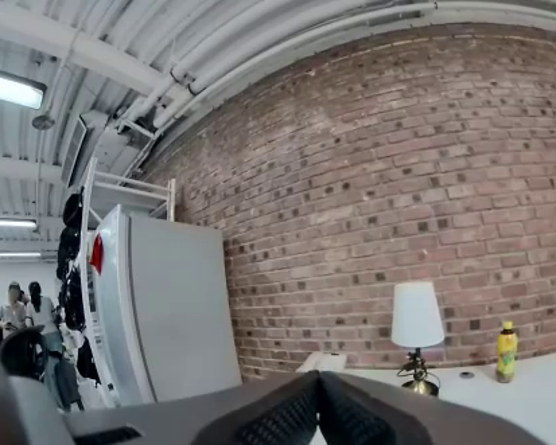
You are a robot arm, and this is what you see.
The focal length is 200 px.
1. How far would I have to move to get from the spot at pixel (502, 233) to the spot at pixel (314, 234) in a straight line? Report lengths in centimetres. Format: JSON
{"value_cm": 79.6}
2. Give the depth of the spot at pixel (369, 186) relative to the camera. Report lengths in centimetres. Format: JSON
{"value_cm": 81.8}
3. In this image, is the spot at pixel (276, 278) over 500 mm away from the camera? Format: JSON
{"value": true}
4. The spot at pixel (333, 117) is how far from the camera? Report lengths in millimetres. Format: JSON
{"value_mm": 988}
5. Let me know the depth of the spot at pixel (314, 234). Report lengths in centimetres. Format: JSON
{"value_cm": 91.4}
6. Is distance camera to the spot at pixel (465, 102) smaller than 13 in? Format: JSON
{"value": false}
